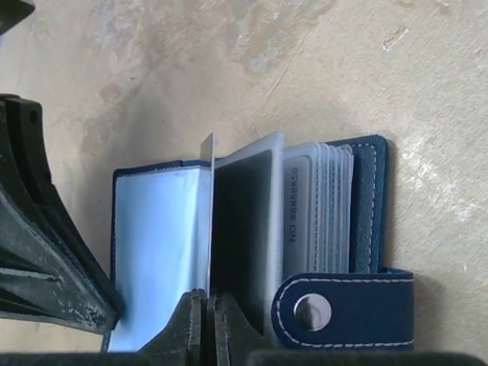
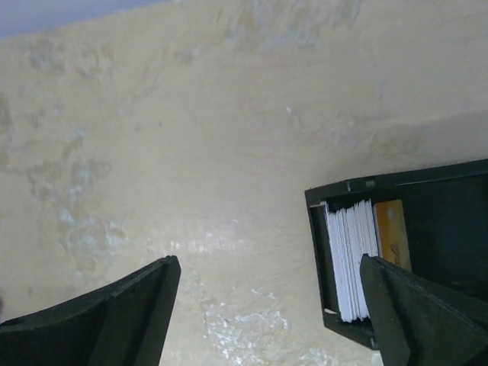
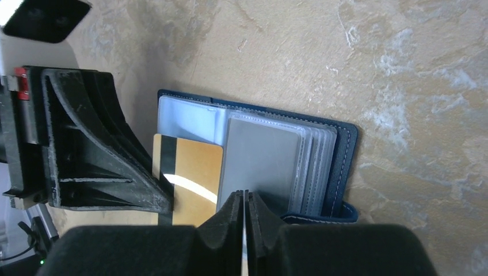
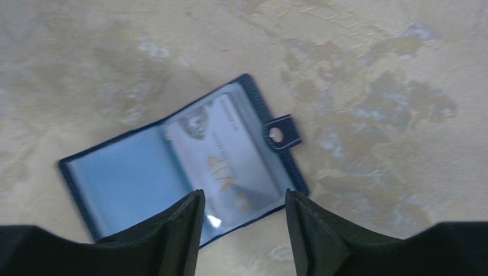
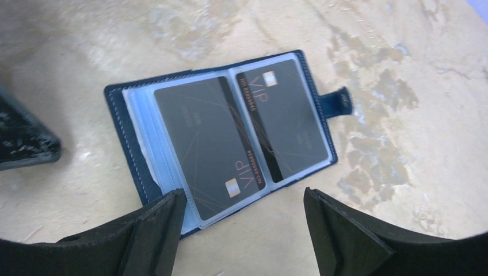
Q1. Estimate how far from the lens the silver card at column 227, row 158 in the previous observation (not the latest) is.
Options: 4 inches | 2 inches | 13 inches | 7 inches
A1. 7 inches

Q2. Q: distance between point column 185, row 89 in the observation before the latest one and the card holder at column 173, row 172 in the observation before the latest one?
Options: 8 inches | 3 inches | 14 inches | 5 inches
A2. 3 inches

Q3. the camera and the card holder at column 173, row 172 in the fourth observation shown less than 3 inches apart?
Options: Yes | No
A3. No

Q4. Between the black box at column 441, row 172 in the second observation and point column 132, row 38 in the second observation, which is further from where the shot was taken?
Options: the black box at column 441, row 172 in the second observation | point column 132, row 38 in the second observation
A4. point column 132, row 38 in the second observation

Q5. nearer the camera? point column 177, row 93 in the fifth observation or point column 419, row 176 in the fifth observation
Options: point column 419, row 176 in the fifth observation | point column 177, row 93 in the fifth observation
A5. point column 177, row 93 in the fifth observation

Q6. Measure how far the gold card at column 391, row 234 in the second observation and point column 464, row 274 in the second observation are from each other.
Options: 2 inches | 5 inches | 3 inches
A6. 3 inches

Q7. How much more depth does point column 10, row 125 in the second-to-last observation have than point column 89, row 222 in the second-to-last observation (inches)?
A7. 2 inches

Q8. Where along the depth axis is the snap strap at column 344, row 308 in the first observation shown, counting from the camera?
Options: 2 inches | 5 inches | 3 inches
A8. 5 inches

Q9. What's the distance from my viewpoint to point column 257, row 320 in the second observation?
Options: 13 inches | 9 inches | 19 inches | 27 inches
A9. 13 inches

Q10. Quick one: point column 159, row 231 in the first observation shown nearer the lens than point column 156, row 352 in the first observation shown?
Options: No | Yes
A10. No

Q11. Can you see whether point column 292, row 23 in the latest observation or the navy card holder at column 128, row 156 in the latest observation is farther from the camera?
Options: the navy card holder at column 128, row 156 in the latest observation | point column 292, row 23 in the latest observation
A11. point column 292, row 23 in the latest observation

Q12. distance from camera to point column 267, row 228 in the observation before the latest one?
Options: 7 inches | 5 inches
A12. 7 inches

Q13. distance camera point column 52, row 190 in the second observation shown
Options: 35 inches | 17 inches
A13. 17 inches

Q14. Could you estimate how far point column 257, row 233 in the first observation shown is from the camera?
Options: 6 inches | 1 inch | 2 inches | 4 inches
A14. 6 inches

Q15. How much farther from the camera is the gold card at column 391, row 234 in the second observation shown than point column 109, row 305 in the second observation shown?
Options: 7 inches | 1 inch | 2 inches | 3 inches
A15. 7 inches

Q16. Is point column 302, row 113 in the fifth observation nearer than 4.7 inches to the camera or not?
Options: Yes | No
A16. No

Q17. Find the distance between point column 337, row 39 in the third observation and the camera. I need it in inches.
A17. 5 inches

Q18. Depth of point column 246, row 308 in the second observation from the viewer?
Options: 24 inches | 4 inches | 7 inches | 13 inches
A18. 13 inches

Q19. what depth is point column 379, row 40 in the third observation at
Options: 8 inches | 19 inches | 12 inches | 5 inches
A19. 5 inches

